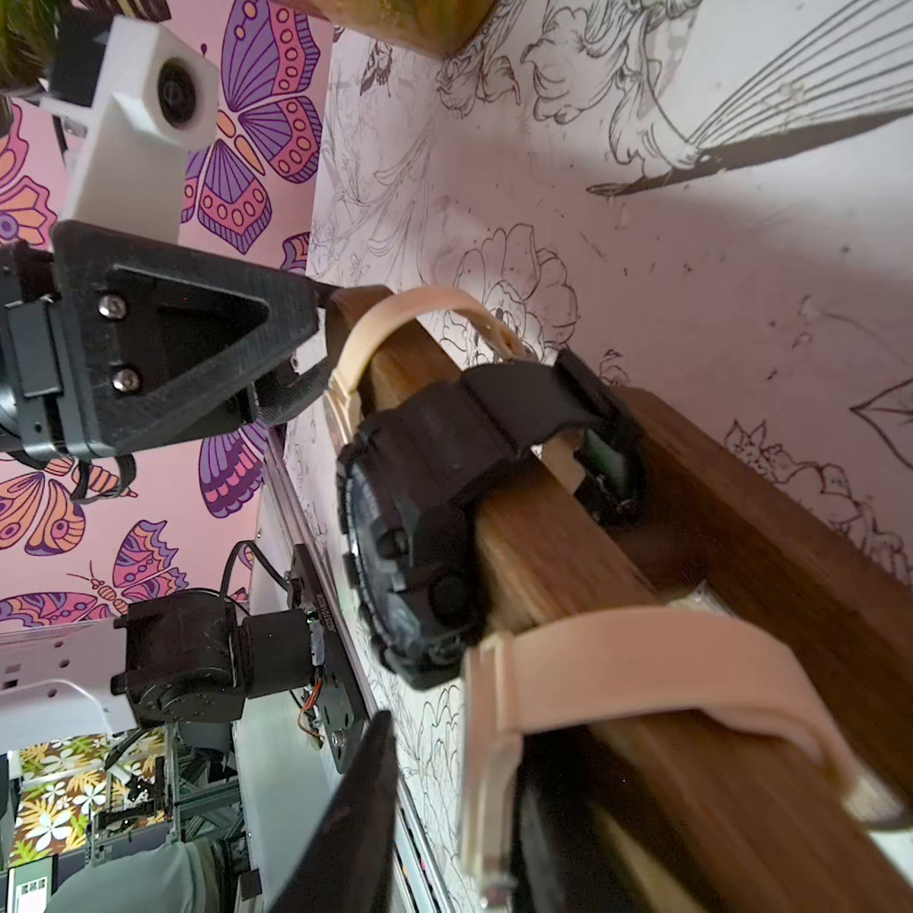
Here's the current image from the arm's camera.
The camera sees the chunky black watch at <413, 513> at a depth of 9.7cm.
For the arm to point straight at the stand at <570, 577>, its up/down shift in the gripper's own frame is 3.3cm up.
For the fingers to line up with the chunky black watch at <413, 513>, the hand should shift 0.8cm left.
In the tool frame, the up-or-down offset from the tool line to the chunky black watch at <413, 513> is 3.4cm up.
The lateral shift required before the jaws line up with the stand at <570, 577> is 1.9cm right.
